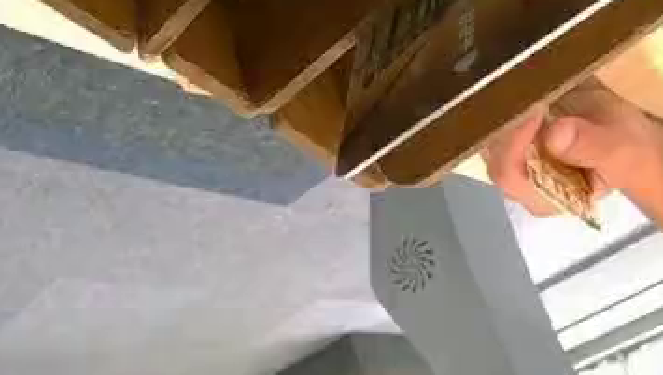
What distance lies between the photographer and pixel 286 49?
0.16m

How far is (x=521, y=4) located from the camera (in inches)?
4.34

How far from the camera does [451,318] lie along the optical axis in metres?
1.18

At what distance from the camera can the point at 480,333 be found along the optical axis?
113.7 centimetres

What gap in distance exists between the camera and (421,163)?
166mm

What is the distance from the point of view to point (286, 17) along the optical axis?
16.0 cm

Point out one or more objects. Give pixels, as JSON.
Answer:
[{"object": "small card", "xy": [566, 187]}]

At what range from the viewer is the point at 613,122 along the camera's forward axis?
43.9cm
